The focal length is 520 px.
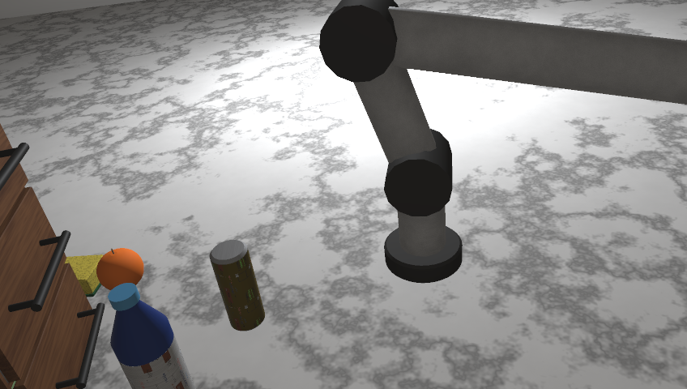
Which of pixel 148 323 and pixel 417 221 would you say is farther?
pixel 417 221

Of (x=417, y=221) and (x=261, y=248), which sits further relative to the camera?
(x=261, y=248)

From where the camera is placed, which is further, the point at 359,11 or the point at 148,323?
the point at 359,11

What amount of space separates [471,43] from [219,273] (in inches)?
17.39

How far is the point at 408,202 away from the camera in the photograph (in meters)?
0.747

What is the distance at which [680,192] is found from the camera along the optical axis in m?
0.938

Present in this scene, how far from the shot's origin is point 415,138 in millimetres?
715

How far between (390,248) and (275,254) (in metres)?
0.214

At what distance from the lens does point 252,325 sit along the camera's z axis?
2.500ft

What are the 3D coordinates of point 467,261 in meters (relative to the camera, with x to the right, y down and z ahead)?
(0.200, 0.108, 0.845)

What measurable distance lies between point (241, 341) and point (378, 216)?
0.357 metres

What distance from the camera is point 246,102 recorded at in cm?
159.3

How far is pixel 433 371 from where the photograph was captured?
66.9 cm

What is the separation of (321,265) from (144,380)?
0.357m

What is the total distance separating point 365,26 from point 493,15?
1688mm

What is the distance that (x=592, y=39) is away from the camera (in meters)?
0.616

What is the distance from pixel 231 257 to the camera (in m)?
0.703

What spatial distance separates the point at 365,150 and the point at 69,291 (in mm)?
702

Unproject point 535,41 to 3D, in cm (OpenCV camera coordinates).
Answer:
(22.9, -18.2, 62.1)

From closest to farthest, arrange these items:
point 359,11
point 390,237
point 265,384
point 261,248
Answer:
point 359,11 < point 265,384 < point 390,237 < point 261,248

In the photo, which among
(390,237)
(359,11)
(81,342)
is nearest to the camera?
(359,11)

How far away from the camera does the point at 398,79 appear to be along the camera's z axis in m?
0.681

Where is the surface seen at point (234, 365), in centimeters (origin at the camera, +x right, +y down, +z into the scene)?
(-14.9, 23.5, 71.6)
